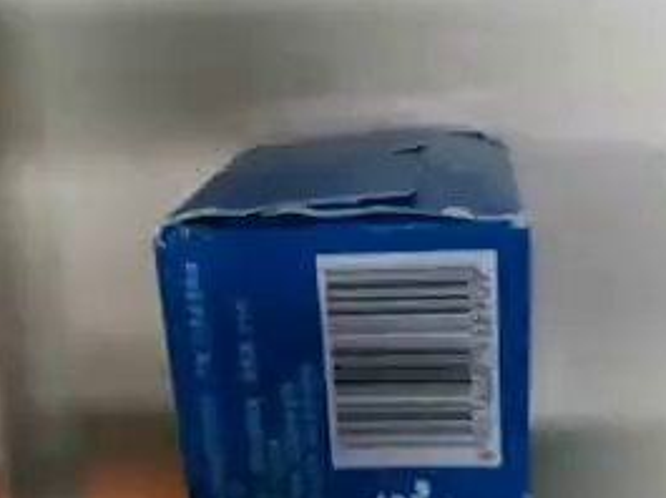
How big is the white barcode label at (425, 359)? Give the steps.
True size ≈ 2.5 cm
Edges: (325, 364), (498, 357)
Apparent size = sqrt((498 - 325)^2 + (364 - 357)^2) = 173 px
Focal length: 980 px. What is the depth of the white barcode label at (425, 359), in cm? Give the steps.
Depth = focal length * true size / apparent size = 980 * 2.5 / 173 = 14.2 cm
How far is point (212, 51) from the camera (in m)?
0.191
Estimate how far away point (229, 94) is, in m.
0.193
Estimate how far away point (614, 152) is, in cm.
19.0
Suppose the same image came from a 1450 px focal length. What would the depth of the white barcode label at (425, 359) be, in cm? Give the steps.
Depth = focal length * true size / apparent size = 1450 * 2.5 / 173 = 21.0 cm
